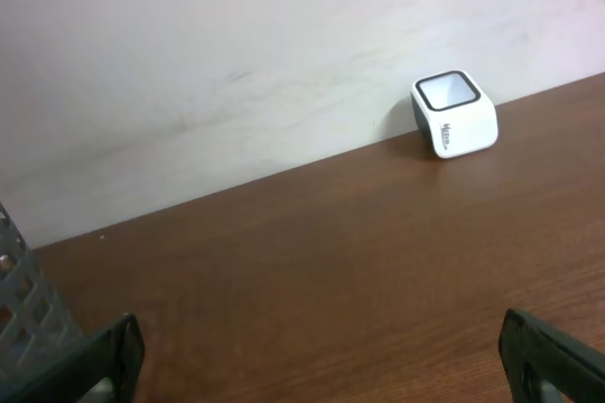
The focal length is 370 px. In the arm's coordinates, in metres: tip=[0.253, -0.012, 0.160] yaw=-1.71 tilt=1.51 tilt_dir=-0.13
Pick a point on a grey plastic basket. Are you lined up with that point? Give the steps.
Grey plastic basket: at (20, 326)
Going straight down, the gripper lands: below the picture
Offset right in the picture ≈ -0.237 m
Offset up in the picture ≈ 0.111 m
Picture right, in the arm's axes = (cos(yaw), sin(yaw)) = (cos(-1.71), sin(-1.71)) = (-0.139, -0.990)
Picture up, in the arm's axes = (-sin(yaw), cos(yaw)) = (0.990, -0.139)
Move = offset right · picture right + offset up · picture up = -0.237 · (-0.139, -0.990) + 0.111 · (0.990, -0.139) = (0.143, 0.219) m
New position = tip + move = (0.253, -0.012) + (0.143, 0.219) = (0.396, 0.207) m
Length of the move = √(0.143² + 0.219²) = 0.262 m
Lined up (within 0.02 m)? 0.262 ≥ 0.02, so no
